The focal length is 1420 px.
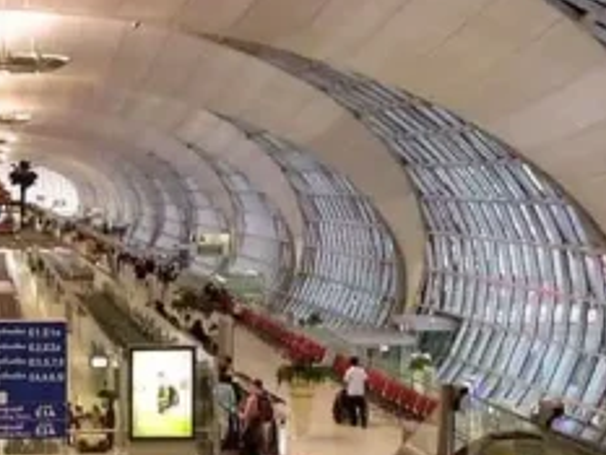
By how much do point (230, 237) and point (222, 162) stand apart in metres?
11.9

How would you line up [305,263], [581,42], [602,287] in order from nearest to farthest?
[581,42] → [602,287] → [305,263]

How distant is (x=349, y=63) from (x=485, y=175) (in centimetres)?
1068

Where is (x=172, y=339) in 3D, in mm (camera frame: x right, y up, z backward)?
(-1874, -1618, -20496)

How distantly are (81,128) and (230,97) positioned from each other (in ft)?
103

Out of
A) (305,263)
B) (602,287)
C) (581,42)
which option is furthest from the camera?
(305,263)

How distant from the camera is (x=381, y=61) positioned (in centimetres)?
3031

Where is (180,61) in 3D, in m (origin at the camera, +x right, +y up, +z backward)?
(-3.65, 4.98, -42.50)

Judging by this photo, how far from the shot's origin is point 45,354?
1881 centimetres

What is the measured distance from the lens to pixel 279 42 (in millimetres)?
31803

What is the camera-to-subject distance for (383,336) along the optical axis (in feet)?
119

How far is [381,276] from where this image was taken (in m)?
54.2

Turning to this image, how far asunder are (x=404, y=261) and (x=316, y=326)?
408 inches

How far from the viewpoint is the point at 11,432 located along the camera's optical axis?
60.9 feet

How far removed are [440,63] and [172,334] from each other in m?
9.75

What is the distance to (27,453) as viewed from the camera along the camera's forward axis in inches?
780

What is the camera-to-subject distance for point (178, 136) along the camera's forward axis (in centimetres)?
6208

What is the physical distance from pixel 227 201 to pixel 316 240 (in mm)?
12621

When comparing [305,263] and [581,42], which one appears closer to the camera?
[581,42]

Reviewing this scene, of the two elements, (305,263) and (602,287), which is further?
(305,263)

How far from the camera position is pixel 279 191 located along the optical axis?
195 ft

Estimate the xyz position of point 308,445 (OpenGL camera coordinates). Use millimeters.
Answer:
(65, -3500, -23008)
